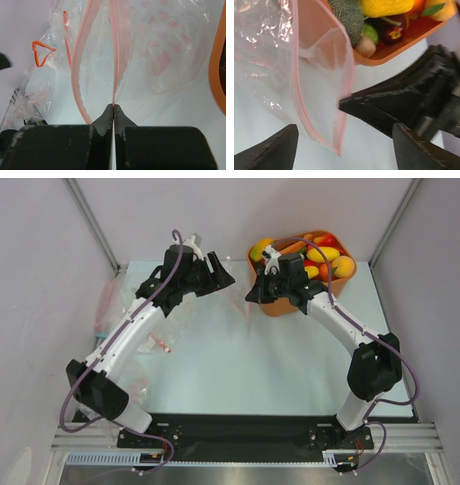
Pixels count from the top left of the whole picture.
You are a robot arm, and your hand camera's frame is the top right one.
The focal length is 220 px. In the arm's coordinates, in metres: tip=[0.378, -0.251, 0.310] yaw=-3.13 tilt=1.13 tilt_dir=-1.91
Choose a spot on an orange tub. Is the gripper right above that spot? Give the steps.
Orange tub: pixel (390, 56)
Going straight down, the gripper lands at: (244, 128)
Offset right in the image ≈ 0.198 m
Offset up in the image ≈ 0.126 m
Image right, in the arm's axes = (cos(yaw), sin(yaw)) = (cos(-3.13), sin(-3.13)) = (-1.000, -0.012)
Image up, in the arm's axes = (-sin(yaw), cos(yaw)) = (0.012, -1.000)
Move = offset right × image right + offset up × image up = 0.198 × (-1.000, -0.012) + 0.126 × (0.012, -1.000) = (-0.196, -0.128) m
Goal = tip + move = (0.378, -0.251) + (-0.196, -0.128) = (0.182, -0.379) m
Distance to move = √((-0.196)² + (-0.128)²) = 0.234 m
Lined up (within 0.02 m)? 0.234 ≥ 0.02, so no
